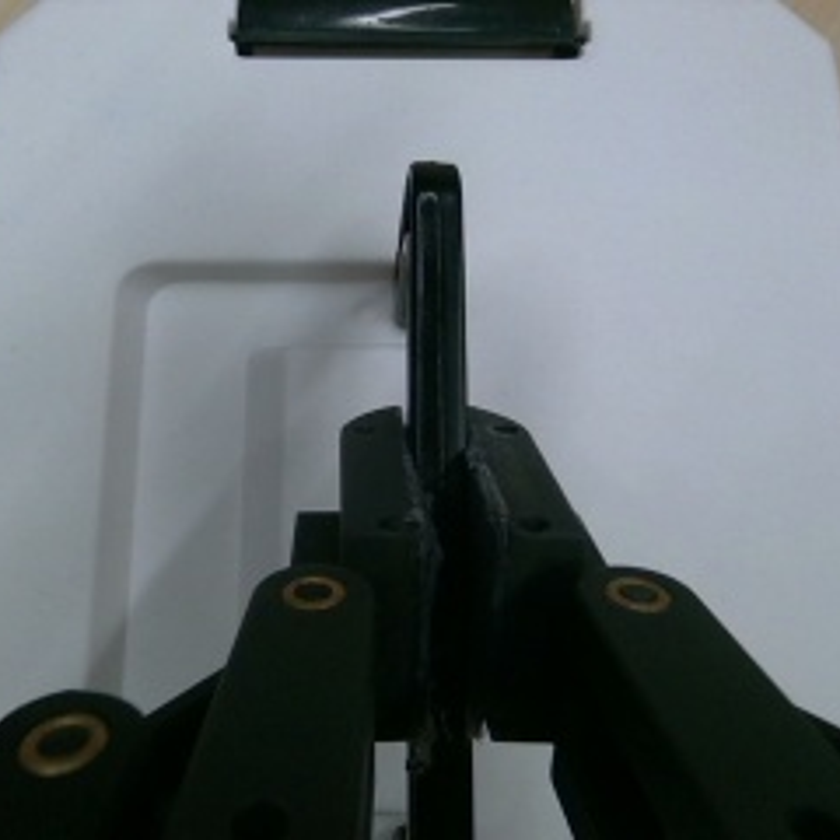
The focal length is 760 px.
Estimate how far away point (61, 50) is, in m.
0.141
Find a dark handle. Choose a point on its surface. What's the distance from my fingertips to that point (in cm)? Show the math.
Where the fingertips would meet: pixel (429, 464), depth ≈ 11.2 cm
Dark handle: pixel (432, 323), depth ≈ 9.8 cm
Ahead = object depth - fingertip depth = 9.8 - 11.2 = -1.4 cm
Right of the fingertips ≈ -0.1 cm
Down from the fingertips ≈ -1.9 cm
Straight-line distance = √(ahead² + right² + down²) = √((-1.4)² + (-0.1)² + (-1.9)²) = 2.4 cm
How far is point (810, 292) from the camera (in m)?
0.127
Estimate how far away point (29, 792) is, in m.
0.051
